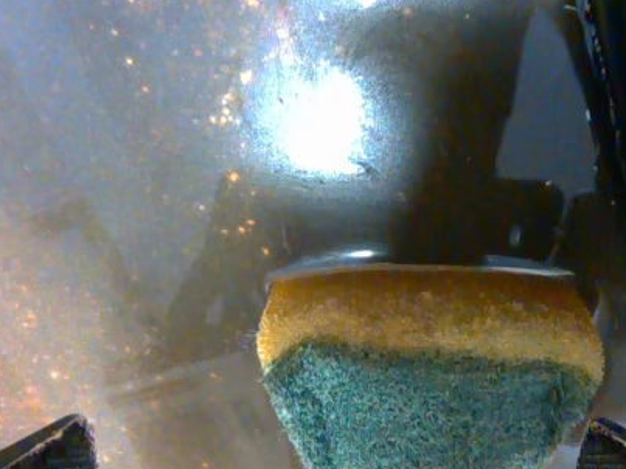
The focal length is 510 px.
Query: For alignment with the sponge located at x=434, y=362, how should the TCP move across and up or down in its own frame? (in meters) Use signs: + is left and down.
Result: -0.015, -0.025
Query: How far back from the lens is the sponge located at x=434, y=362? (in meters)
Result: 0.076
